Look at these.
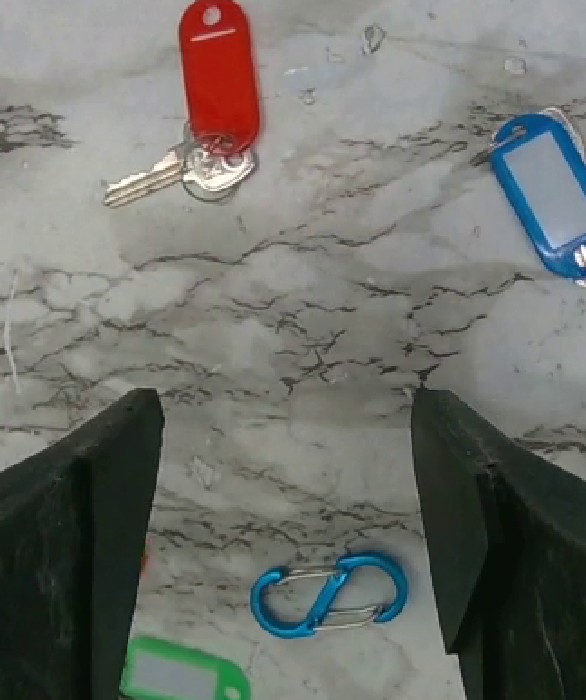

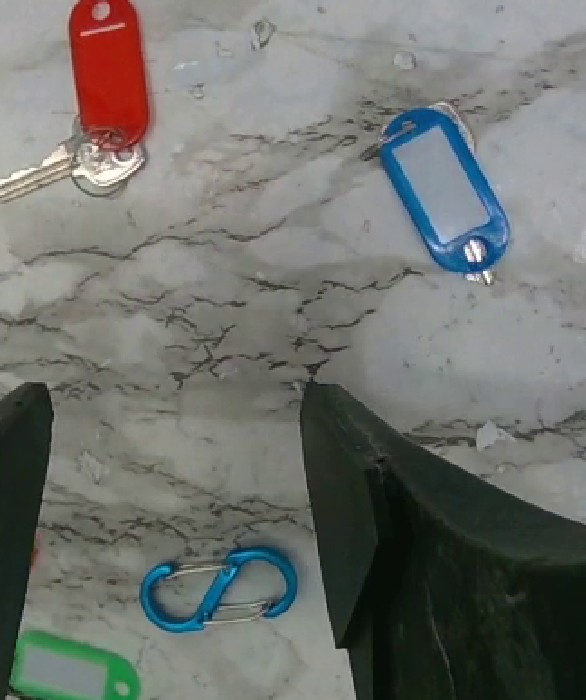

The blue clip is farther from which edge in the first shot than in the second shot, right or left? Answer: Left.
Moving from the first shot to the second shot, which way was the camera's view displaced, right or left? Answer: Right.
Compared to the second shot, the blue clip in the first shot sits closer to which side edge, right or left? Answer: Right.
